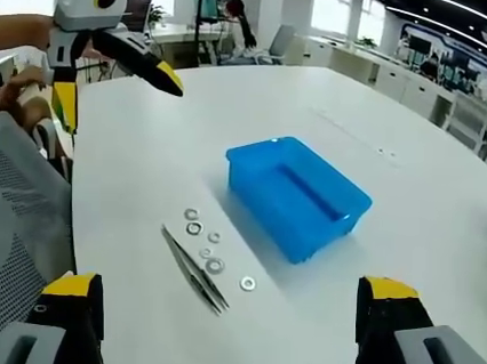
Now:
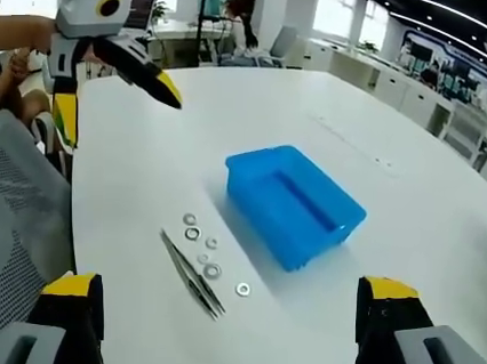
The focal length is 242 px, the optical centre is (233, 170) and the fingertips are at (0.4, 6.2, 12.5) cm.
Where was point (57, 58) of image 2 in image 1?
[56, 51]
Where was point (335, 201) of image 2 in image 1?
[340, 191]
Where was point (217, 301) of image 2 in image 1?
[221, 296]
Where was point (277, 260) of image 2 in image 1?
[282, 253]
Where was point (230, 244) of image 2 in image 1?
[233, 238]
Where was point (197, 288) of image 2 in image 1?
[199, 283]
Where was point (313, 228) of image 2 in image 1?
[318, 219]
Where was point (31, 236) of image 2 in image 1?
[33, 239]
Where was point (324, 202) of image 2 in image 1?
[328, 192]
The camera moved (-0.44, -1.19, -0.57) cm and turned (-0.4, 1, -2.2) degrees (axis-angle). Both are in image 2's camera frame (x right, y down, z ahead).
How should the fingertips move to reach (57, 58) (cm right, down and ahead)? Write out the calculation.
Same point in image 1: (56, 51)
Lens distortion: too large to triangulate
Depth ≈ 17.3 cm
Right of the camera ≈ -17.3 cm
Down from the camera ≈ -11.1 cm
Offset = (right, down, depth) − fingertips = (-17.3, -11.1, 17.3) − (0.4, 6.2, 12.5) = (-17.7, -17.3, 4.8) cm
Between the fingers? no
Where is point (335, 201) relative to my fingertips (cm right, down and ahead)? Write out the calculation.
Same point in image 1: (340, 191)
Lens distortion: small
Corrected for the turn = (340, 191) rotated by (0.4, -1, 2.2) degrees = (334, 193)
Disparity in y = 193 − 201 = -8 px, too small to triangulate
Depth ≈ 31.2 cm
Right of the camera ≈ 14.2 cm
Down from the camera ≈ 4.3 cm
Offset = (right, down, depth) − fingertips = (14.2, 4.3, 31.2) − (0.4, 6.2, 12.5) = (13.8, -1.9, 18.7) cm
Between the fingers? no
